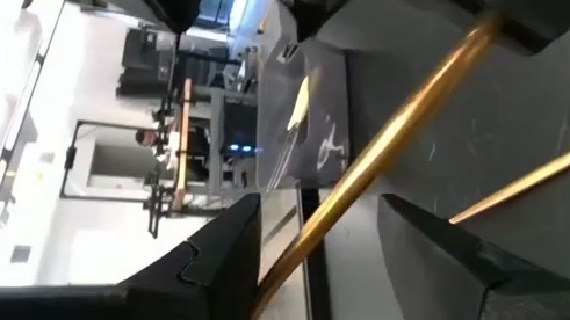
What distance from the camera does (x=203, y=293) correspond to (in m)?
0.057

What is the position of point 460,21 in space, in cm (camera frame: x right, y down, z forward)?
(5.1, -4.1, 10.8)

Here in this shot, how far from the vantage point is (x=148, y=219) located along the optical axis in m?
4.170

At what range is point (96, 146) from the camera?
13.777 feet

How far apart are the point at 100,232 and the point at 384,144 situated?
448.1cm

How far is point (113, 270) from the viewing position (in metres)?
3.972

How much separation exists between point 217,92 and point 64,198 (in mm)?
2022

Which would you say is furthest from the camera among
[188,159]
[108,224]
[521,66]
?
[108,224]

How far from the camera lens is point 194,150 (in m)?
3.767

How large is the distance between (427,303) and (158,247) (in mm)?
4399

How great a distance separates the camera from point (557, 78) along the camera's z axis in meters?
0.219

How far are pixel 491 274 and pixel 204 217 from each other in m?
3.955

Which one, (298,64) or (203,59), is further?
(203,59)

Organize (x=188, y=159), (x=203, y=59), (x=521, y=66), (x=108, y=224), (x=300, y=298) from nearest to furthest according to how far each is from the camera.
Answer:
(x=521, y=66)
(x=300, y=298)
(x=188, y=159)
(x=108, y=224)
(x=203, y=59)

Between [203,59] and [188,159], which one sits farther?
[203,59]

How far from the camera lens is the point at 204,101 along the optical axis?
3942 millimetres

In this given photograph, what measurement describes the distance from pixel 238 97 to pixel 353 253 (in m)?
3.499

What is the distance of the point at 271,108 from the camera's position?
60.2 centimetres

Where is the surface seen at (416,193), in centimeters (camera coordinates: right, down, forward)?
(11.7, 2.9, 33.6)

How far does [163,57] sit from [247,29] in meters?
1.112

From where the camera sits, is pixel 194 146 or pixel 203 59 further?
pixel 203 59

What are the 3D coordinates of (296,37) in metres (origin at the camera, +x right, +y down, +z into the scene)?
(0.006, -0.059, 0.180)

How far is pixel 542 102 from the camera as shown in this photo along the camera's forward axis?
22.7 cm
